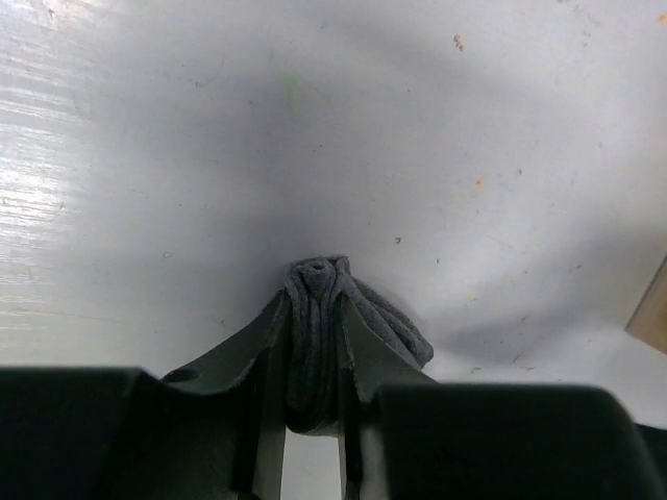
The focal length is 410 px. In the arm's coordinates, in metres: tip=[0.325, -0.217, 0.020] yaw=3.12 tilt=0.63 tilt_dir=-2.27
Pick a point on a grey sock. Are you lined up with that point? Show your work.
Grey sock: pixel (316, 280)
Where the gripper would land if it went straight down: (315, 301)
Offset right in the image: about 0.002 m
Offset up in the image: about 0.006 m
Image right, in the arm's axes = (cos(yaw), sin(yaw)) = (cos(3.12), sin(3.12)) = (-1.000, 0.022)
Image up, in the arm's axes = (-sin(yaw), cos(yaw)) = (-0.022, -1.000)
Move = offset right * image right + offset up * image up = 0.002 * (-1.000, 0.022) + 0.006 * (-0.022, -1.000) = (-0.002, -0.006) m
Target = tip + move = (0.325, -0.217) + (-0.002, -0.006) = (0.323, -0.223) m
Distance to move = sqrt((-0.002)^2 + (-0.006)^2) = 0.006 m
Lined up (within 0.02 m)? 0.006 < 0.02, so yes
